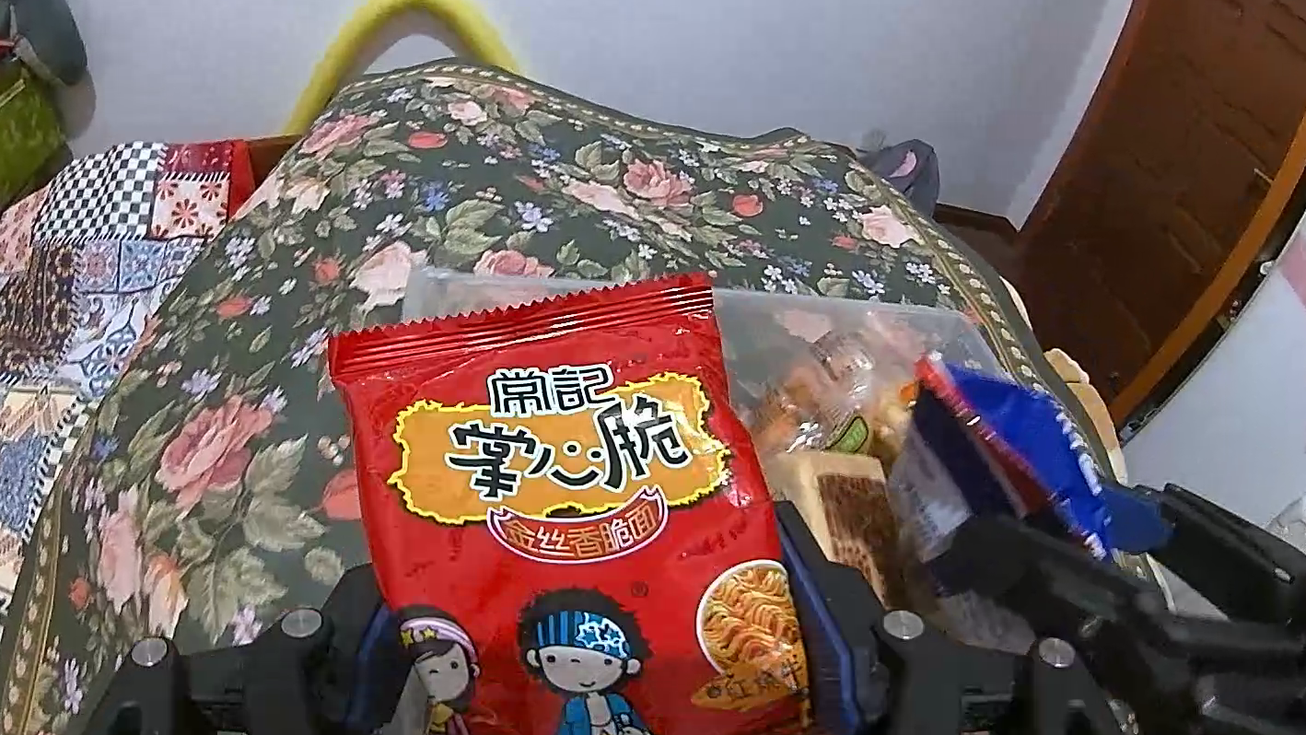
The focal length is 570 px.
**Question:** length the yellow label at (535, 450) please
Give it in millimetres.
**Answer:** approx. 59 millimetres

